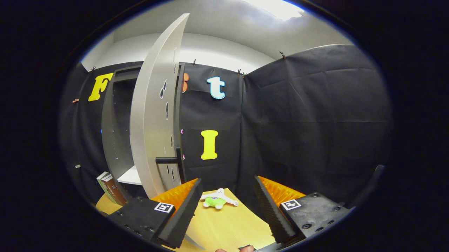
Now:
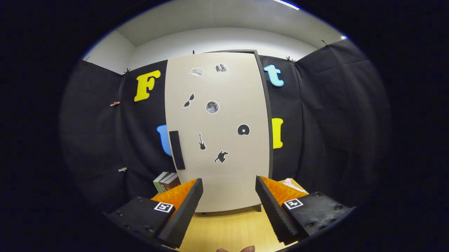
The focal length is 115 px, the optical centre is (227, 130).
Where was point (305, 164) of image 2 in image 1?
[243, 176]
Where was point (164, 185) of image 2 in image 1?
[104, 182]
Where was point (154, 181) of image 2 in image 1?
[97, 178]
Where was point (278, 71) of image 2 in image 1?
[222, 83]
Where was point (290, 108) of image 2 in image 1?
[227, 121]
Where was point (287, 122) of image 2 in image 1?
[223, 134]
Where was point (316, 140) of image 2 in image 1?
[253, 153]
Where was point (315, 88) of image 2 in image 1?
[257, 102]
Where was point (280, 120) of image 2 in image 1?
[215, 132]
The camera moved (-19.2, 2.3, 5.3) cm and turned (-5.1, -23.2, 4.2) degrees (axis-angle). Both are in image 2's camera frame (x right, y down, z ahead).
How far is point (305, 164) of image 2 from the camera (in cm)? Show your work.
Match in image 1: (243, 176)
Lens distortion: too large to triangulate
Depth by eye ≈ 104.8 cm
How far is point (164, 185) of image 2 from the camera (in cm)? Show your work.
Match in image 1: (104, 182)
Lens distortion: too large to triangulate
Depth by eye ≈ 49.3 cm
